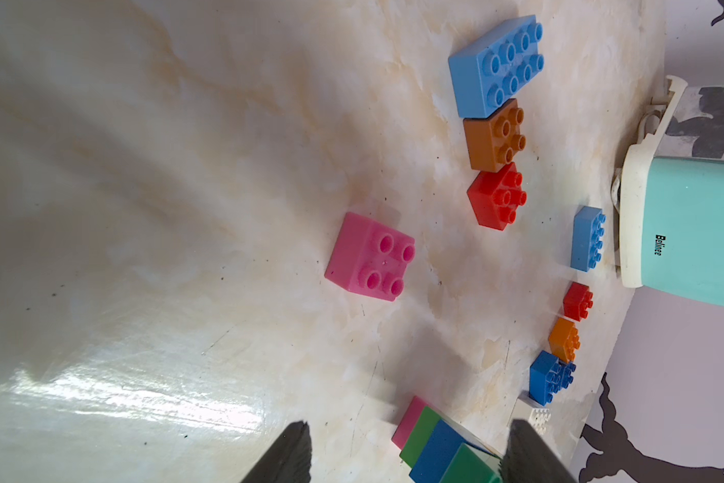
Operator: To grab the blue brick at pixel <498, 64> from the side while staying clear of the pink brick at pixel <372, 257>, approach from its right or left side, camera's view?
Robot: right
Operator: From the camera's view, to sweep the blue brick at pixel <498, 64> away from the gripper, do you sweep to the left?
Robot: no
